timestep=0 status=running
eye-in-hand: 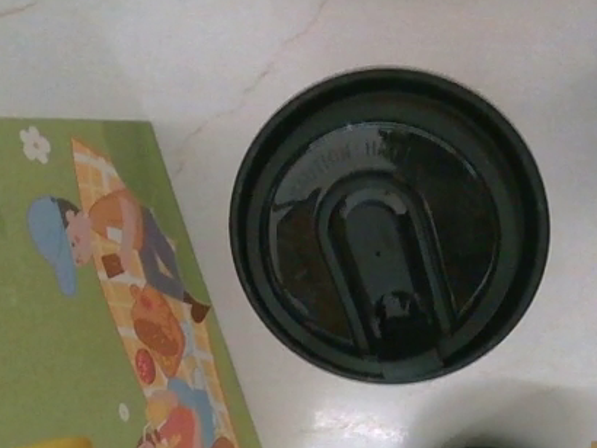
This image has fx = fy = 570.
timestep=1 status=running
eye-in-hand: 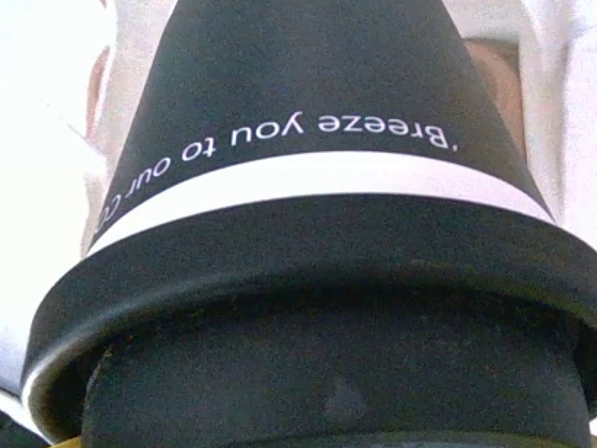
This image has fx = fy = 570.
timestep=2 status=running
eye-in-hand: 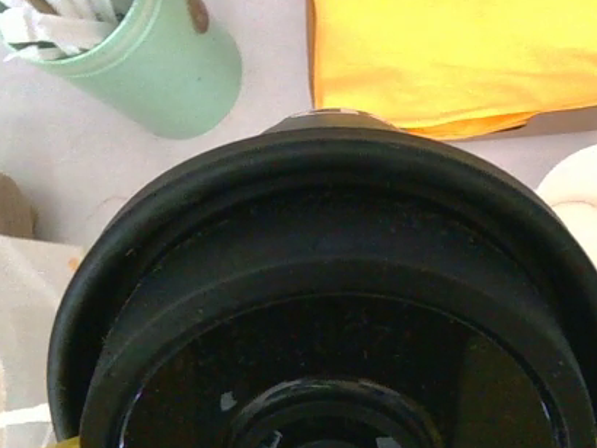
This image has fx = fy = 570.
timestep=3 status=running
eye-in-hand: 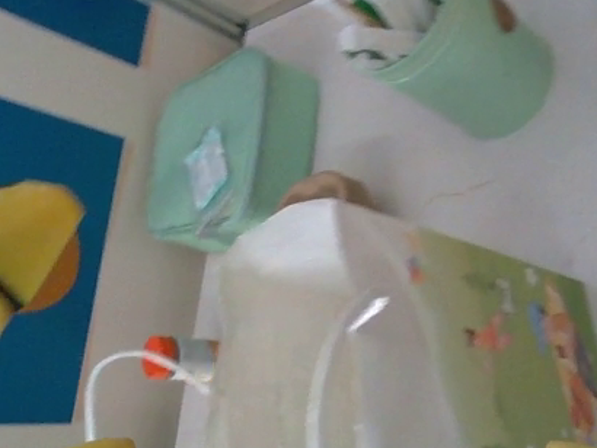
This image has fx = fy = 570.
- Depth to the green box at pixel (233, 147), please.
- around 694 mm
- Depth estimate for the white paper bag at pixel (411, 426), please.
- around 242 mm
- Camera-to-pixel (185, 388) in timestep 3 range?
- around 827 mm
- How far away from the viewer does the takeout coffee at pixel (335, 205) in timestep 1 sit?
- around 62 mm
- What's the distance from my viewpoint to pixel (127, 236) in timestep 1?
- around 72 mm
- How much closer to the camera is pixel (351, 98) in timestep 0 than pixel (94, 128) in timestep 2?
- 363 mm
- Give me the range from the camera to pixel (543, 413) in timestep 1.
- around 60 mm
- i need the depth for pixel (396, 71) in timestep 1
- around 86 mm
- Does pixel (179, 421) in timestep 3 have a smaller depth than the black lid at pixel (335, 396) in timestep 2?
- no
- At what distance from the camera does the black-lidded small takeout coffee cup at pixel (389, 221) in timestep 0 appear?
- around 144 mm
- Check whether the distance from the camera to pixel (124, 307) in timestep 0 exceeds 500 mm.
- no
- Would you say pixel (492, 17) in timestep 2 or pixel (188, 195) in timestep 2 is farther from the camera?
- pixel (492, 17) in timestep 2
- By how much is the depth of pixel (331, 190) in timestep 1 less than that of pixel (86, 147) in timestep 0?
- 176 mm
